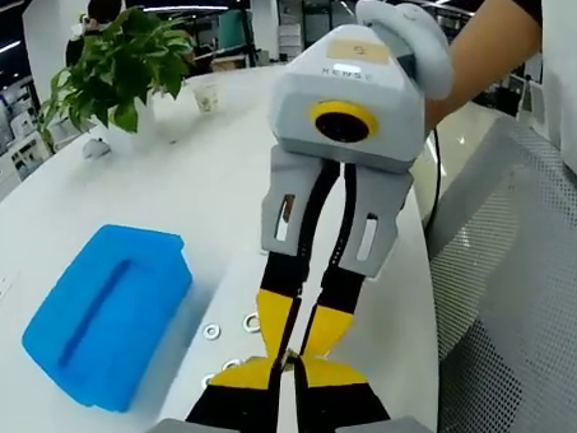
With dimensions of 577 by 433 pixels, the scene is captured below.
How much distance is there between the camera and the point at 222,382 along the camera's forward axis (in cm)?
7.9

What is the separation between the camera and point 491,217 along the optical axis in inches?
8.31

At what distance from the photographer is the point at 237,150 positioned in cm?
48.5

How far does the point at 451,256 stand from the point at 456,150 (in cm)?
248.0

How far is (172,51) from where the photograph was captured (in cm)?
45.6

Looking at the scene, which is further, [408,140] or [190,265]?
[190,265]

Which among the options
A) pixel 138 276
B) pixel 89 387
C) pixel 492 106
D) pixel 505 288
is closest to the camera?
pixel 89 387

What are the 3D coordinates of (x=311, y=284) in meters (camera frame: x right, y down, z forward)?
(0.021, 0.062, 0.242)

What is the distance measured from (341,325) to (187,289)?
0.559ft

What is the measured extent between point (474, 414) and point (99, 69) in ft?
2.362

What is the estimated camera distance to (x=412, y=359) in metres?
0.173

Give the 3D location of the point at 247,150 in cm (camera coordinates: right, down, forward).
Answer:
(-7.4, -12.0, 47.8)

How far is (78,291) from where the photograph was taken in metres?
0.209

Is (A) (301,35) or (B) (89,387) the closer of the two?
(B) (89,387)

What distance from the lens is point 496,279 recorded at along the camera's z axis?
0.182m

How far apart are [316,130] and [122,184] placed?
459 millimetres

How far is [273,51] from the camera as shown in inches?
224.00

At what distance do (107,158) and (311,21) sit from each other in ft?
21.039

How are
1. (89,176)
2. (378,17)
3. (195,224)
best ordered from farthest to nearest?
1. (89,176)
2. (195,224)
3. (378,17)

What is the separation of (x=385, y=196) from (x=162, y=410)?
0.218 meters

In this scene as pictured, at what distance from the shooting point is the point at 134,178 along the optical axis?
0.447 m

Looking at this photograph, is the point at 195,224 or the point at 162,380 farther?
the point at 195,224

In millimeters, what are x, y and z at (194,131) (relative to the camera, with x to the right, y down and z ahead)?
(-225, -208, 602)
